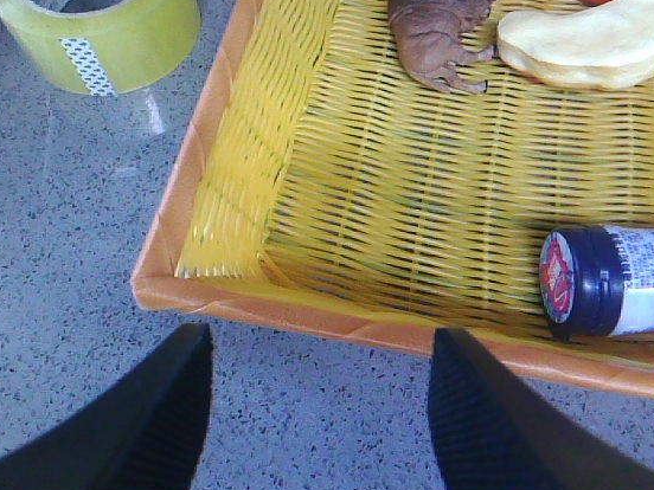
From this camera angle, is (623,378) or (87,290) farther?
(87,290)

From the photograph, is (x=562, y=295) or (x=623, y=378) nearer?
(x=623, y=378)

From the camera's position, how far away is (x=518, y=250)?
25.5 centimetres

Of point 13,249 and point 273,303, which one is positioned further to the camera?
point 13,249

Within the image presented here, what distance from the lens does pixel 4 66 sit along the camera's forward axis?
1.079 feet

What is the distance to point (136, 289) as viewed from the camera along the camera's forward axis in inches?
7.31

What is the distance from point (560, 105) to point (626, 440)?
0.15 m

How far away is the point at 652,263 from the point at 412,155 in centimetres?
11.6

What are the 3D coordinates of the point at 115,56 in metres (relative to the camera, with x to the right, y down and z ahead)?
(-0.106, -0.094, 0.290)

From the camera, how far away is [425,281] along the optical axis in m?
0.25

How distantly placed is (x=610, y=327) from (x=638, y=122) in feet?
0.42

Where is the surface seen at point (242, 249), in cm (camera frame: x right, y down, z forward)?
(-3.5, 0.2, 24.1)

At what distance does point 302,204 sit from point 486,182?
0.284 ft

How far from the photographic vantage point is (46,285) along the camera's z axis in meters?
0.27

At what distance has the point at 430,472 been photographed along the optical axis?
22.6 cm

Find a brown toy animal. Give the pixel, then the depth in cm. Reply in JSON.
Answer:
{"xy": [438, 21], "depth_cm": 28.4}

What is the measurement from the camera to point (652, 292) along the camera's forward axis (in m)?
0.20

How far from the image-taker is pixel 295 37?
0.909 ft
